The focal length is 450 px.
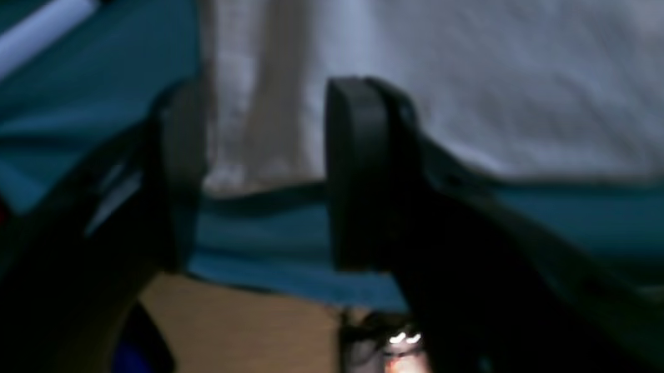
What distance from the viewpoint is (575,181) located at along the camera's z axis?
223mm

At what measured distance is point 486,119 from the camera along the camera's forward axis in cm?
22.3

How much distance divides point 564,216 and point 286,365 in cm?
78.5

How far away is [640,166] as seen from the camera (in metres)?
0.225

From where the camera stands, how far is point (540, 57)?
22.8 centimetres

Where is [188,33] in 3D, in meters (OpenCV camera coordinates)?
(-0.074, -0.079, 0.221)

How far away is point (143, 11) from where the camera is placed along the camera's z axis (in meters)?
0.221

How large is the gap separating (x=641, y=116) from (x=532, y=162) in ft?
0.186

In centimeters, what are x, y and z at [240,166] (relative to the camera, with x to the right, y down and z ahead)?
(-4.4, -0.9, 21.3)

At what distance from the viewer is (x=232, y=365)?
899mm

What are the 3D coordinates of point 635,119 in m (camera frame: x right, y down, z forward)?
(0.141, -0.032, 0.227)

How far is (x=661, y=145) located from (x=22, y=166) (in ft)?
1.004

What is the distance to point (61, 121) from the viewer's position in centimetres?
21.2

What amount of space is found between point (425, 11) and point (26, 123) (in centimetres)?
20.9

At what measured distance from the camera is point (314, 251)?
0.214 metres

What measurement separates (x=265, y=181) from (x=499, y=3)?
0.145m

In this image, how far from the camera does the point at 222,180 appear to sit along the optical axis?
0.212 metres

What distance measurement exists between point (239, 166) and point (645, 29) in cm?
20.7
